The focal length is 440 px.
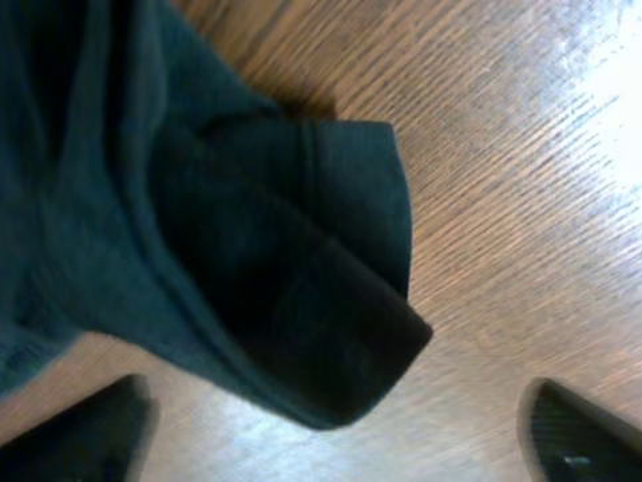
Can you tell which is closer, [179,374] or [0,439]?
[179,374]

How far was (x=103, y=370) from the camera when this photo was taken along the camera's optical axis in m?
0.183

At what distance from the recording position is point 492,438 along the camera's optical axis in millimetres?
192

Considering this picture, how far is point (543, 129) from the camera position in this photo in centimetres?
11.8

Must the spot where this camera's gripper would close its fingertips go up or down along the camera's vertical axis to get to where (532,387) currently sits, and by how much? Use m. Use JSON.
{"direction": "down", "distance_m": 0.025}

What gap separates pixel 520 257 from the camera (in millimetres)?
141

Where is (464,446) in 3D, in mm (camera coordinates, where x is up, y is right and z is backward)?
(-94, 66, -196)

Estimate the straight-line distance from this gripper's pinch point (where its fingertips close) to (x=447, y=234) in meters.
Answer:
0.068

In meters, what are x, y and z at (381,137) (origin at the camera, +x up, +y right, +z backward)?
(0.024, 0.014, -0.099)

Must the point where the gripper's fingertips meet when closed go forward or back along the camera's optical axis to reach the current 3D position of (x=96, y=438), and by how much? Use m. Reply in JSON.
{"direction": "back", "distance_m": 0.020}

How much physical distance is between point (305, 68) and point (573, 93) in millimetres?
72

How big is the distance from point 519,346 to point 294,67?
12.7 cm

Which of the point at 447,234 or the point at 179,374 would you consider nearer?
the point at 447,234

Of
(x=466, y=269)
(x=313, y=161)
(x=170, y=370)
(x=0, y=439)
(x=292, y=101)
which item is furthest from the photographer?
(x=0, y=439)

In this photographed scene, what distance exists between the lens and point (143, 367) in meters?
0.181

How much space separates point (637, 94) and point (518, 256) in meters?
0.056

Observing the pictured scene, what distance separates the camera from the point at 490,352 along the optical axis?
0.164 metres

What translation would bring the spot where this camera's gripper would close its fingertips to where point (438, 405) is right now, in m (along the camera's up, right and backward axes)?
(-0.035, 0.046, -0.087)

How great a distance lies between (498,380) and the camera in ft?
0.565

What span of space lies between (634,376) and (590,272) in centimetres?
6.0

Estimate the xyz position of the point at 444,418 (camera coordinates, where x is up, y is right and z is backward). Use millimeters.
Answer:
(-77, 54, -186)

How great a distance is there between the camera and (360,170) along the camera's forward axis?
98 mm

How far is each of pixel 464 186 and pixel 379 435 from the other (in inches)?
4.92

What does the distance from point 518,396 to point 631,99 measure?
0.396ft

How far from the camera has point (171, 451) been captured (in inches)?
8.35

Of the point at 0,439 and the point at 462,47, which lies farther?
the point at 0,439

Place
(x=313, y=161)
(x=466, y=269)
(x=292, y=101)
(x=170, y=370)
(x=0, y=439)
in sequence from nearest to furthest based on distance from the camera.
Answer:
(x=313, y=161)
(x=292, y=101)
(x=466, y=269)
(x=170, y=370)
(x=0, y=439)
